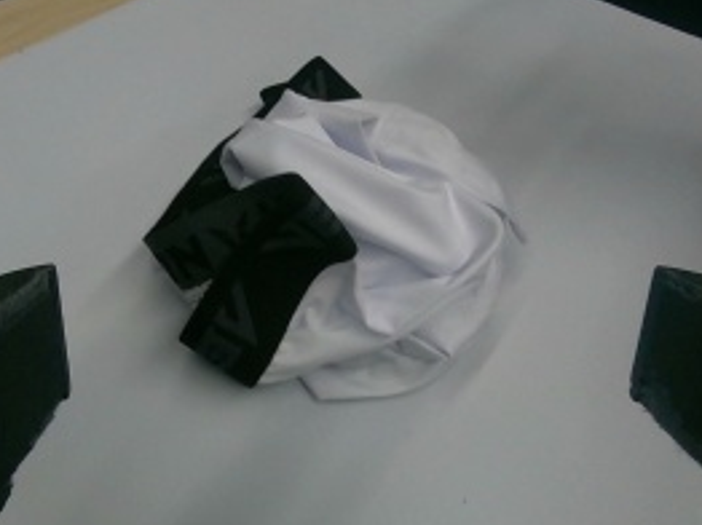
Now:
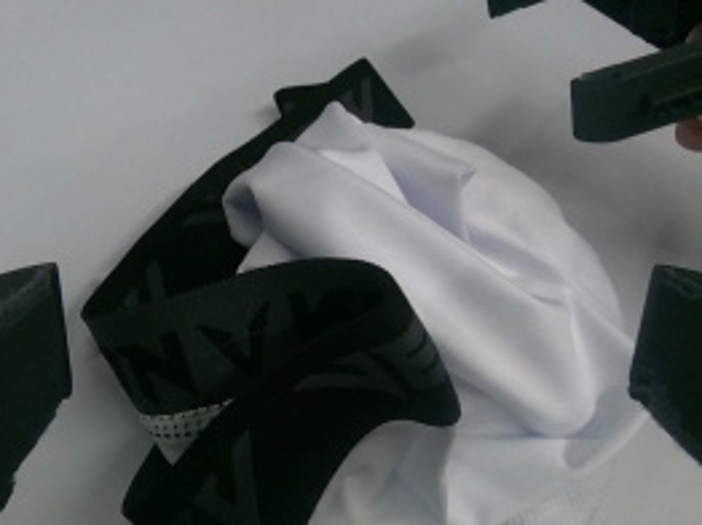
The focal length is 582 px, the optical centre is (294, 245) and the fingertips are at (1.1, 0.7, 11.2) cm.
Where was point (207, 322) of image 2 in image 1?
[212, 226]
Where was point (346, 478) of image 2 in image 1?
[307, 308]
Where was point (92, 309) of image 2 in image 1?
[148, 236]
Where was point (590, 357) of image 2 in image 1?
[466, 225]
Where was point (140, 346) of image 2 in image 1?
[177, 247]
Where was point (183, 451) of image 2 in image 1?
[203, 295]
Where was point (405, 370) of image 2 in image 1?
[317, 227]
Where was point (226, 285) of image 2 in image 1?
[221, 203]
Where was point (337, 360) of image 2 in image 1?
[279, 229]
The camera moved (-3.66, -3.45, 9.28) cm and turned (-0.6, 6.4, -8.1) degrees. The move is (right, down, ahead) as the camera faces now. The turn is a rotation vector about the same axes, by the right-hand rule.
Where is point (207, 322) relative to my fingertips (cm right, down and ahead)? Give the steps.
In image 1: (212, 226)
Lens distortion: small
With the camera's turn undone = (212, 226) rotated by (0.6, -6.4, 8.1) degrees = (149, 203)
Shift in y = 203 − 322 = -119 px
Pixels from centre = 203 − 245 = -42 px
Depth = (focal length × move down − pixels from centre × move ahead) / shift = (582 × (-3.45) − (-42) × 9.28) / (-119) = (-2007.9 − (-389.76)) / (-119) = -1618.14 / (-119) = 13.6 cm
Right of the camera = (x − centre x) × depth / focal length = (207 − 294) × 13.6 / 582 = -2.0 cm
Down from the camera = (y − centre y) × depth / focal length = (322 − 245) × 13.6 / 582 = 1.8 cm
Offset = (right, down, depth) − fingertips = (-2.0, 1.8, 13.6) − (1.1, 0.7, 11.2) = (-3.1, 1.1, 2.4) cm
Between the fingers? no
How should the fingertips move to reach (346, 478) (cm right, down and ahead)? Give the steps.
In image 1: (307, 308)
Lens distortion: small
With the camera's turn undone = (307, 308) rotated by (0.6, -6.4, 8.1) degrees = (233, 299)
Shift in y = 299 − 478 = -179 px
Pixels from centre = 299 − 245 = 54 px
Depth = (focal length × move down − pixels from centre × move ahead) / shift = (582 × (-3.45) − 54 × 9.28) / (-179) = (-2007.9 − 501.12) / (-179) = -2509.02 / (-179) = 14.0 cm
Right of the camera = (x − centre x) × depth / focal length = (346 − 294) × 14.0 / 582 = 1.3 cm
Down from the camera = (y − centre y) × depth / focal length = (478 − 245) × 14.0 / 582 = 5.6 cm
Offset = (right, down, depth) − fingertips = (1.3, 5.6, 14.0) − (1.1, 0.7, 11.2) = (0.2, 4.9, 2.8) cm
Between the fingers? no
